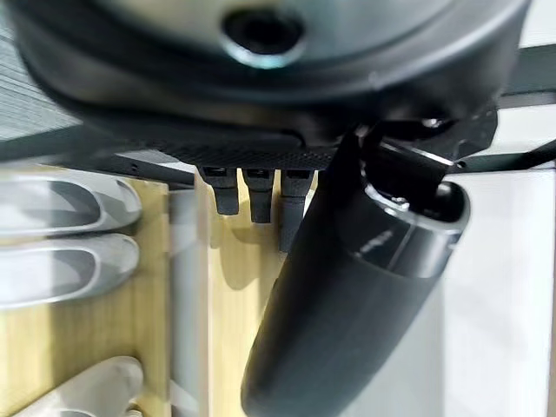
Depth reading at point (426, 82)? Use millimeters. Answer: 49
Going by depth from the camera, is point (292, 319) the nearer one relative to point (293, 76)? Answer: No.
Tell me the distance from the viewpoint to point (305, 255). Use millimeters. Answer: 65
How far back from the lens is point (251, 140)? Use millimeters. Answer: 61
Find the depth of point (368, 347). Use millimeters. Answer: 66
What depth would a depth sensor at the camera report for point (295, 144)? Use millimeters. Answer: 64
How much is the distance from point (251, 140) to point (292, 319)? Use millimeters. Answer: 47
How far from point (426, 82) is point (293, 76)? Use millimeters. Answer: 25
